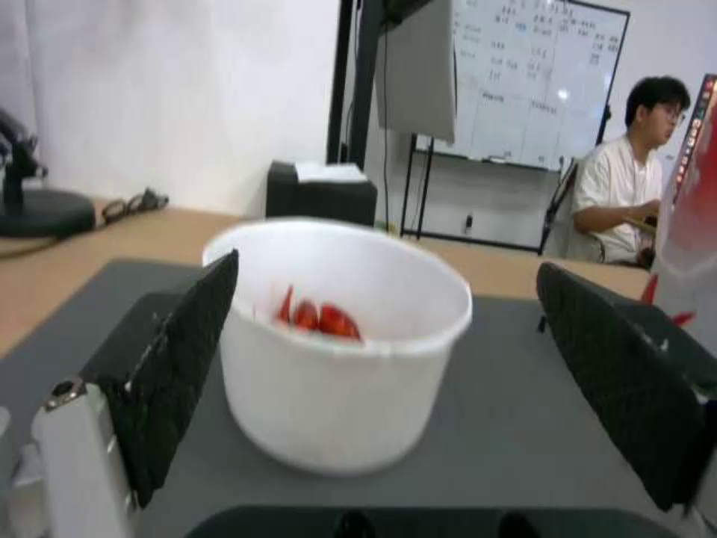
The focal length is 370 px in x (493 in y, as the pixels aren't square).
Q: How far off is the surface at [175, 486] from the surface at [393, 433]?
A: It comes to 6.2 in.
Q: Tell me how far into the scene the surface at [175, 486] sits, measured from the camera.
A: It's 9.7 in away.
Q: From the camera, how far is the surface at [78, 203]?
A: It's roughly 22.6 in from the lens.
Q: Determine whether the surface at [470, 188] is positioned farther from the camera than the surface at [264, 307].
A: Yes
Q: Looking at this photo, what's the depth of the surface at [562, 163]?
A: About 117.6 in from the camera.
